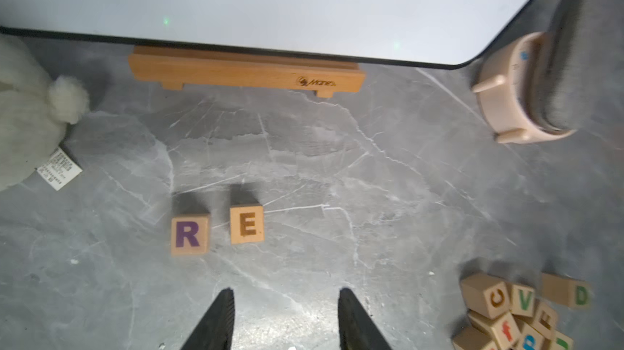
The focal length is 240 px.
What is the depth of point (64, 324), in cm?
20.3
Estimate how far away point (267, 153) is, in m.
0.251
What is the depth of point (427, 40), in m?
0.216
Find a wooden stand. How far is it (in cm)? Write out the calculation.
Position in the image: (175, 66)
Edge pixels: (130, 65), (362, 83)
Size in the image = sqrt((362 - 130)^2 + (83 - 65)^2) = 233 px
Actual size: about 18.9 cm
Depth = focal length * actual size / size in the image = 240 * 18.9 / 233 = 19.5 cm
